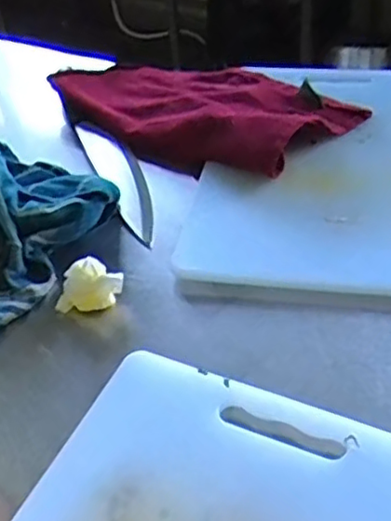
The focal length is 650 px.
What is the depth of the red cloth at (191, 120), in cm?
64.0
